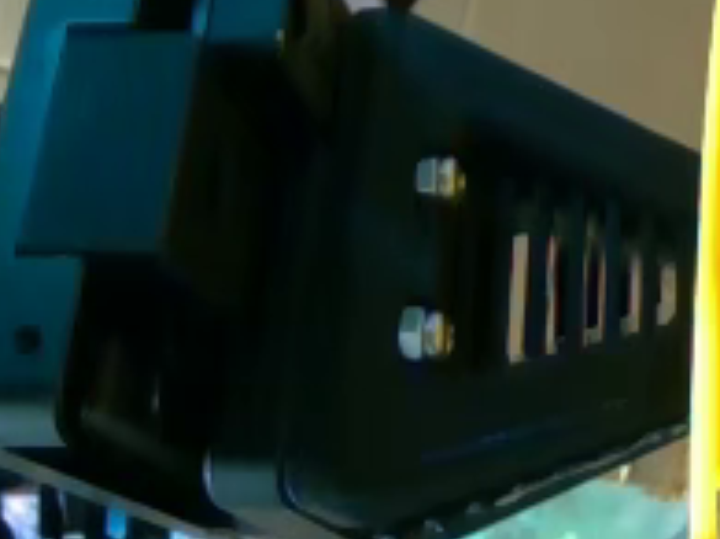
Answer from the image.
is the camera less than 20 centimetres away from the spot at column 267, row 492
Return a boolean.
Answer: true
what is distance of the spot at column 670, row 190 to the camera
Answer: approx. 15 centimetres
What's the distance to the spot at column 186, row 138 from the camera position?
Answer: approx. 14 centimetres
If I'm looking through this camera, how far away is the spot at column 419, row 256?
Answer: approx. 15 centimetres
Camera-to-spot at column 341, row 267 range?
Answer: approx. 15 centimetres
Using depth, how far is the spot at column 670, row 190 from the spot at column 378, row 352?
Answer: approx. 4 centimetres
